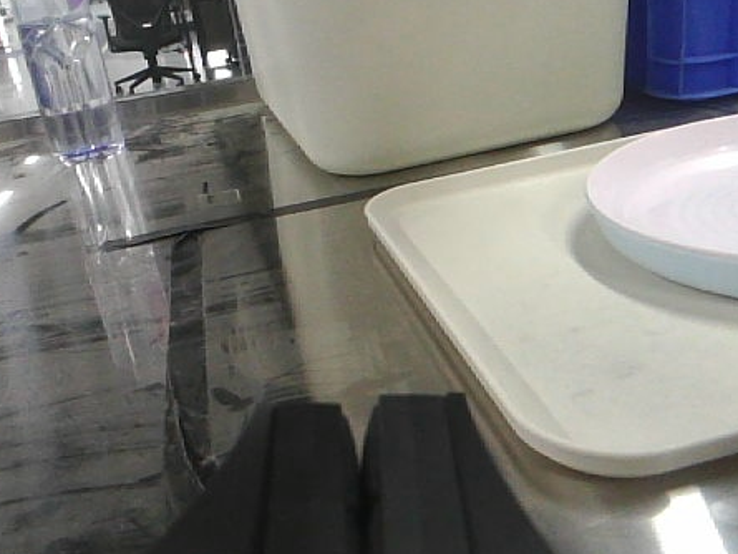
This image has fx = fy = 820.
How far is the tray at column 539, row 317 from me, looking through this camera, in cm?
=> 32.8 cm
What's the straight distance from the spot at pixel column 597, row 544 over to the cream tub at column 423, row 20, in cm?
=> 34.3 cm
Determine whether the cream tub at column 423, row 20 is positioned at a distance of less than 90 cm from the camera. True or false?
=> true
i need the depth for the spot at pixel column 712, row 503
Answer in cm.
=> 23.0 cm
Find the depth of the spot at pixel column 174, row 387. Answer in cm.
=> 32.4 cm
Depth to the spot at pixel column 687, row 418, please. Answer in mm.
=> 259 mm
